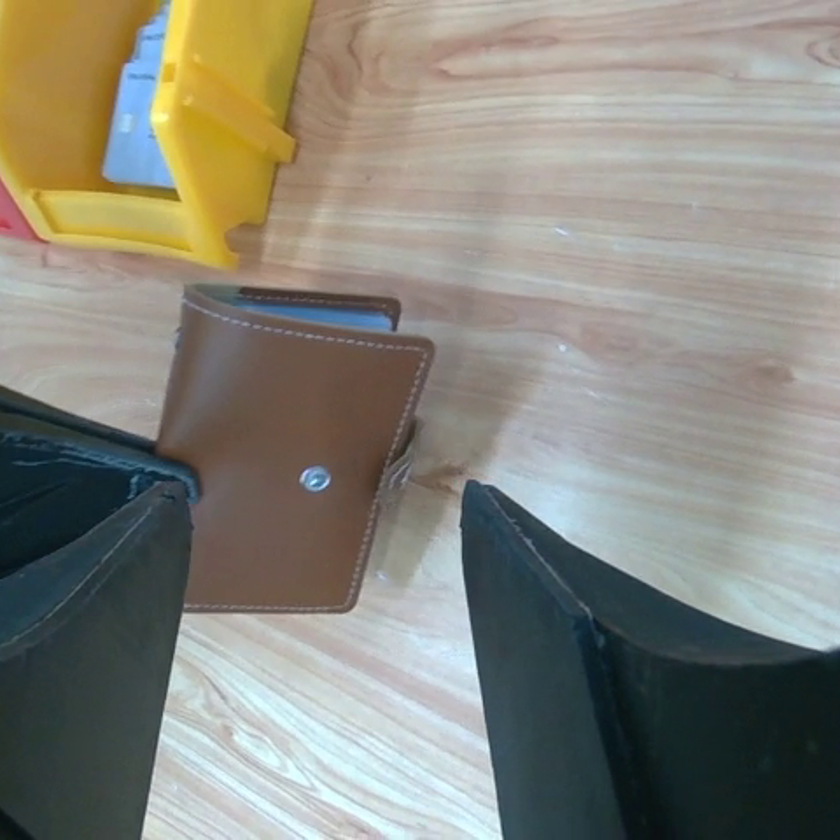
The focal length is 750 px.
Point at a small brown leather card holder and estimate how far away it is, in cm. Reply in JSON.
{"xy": [296, 368], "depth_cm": 21.6}
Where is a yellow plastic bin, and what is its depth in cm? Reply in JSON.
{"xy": [55, 44], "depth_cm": 33.3}
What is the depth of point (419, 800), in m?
0.268
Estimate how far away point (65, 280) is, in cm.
39.8
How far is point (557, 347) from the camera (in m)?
0.256
